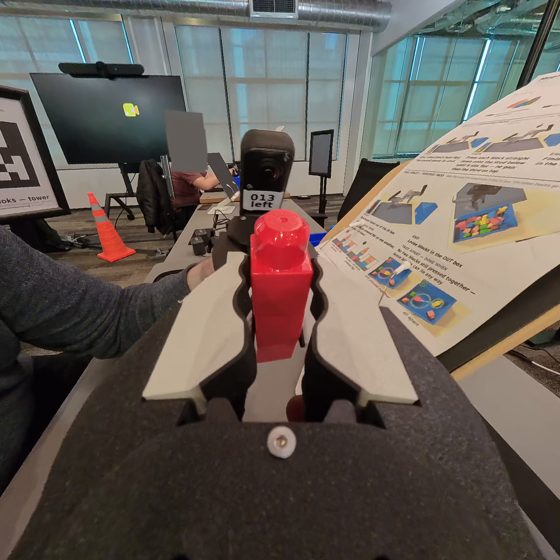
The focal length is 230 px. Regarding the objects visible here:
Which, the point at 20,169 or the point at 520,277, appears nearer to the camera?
the point at 520,277

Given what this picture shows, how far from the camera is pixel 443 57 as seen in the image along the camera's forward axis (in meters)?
4.378

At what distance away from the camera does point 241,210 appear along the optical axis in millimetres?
254

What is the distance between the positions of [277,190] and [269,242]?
0.462 ft

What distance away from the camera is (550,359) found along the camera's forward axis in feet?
4.284

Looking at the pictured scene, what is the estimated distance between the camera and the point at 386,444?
4.9 cm

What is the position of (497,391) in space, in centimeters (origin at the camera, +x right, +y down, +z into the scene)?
(34.3, 17.6, 37.1)

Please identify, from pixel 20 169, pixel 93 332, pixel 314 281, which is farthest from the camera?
pixel 20 169

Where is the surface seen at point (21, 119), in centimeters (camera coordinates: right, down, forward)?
(-66.5, -41.3, 60.5)

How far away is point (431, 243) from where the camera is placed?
10.55 inches

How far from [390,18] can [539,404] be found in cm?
542.8

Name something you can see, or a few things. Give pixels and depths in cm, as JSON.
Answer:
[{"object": "instruction sheet", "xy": [454, 242], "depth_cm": 24.7}, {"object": "top block", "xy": [280, 290], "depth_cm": 11.9}]

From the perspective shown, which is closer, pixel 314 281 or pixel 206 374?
pixel 206 374

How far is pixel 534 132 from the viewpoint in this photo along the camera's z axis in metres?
0.262

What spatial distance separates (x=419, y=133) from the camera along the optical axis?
4.970 metres

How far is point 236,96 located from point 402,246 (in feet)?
17.673

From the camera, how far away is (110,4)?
3.117 metres

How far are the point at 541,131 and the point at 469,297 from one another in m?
0.221
